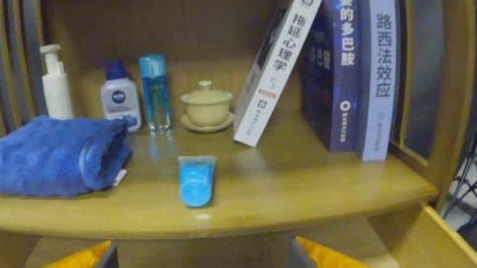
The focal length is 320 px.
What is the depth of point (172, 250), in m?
0.391
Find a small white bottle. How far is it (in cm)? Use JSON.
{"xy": [120, 95], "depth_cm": 51.4}
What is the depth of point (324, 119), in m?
0.430
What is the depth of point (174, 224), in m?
0.281
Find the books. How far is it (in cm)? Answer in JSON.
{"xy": [347, 64], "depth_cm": 36.4}
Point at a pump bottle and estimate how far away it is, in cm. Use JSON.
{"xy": [55, 84], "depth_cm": 47.5}
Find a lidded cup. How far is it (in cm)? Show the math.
Position in the image: (208, 107)
Edge pixels: (183, 106), (231, 106)
Apparent span = 231 - 183 = 48 px
Actual span ~ 7.5 cm
Distance from the camera = focal length * actual span / apparent span = 320 * 7.5 / 48 = 50.0 cm
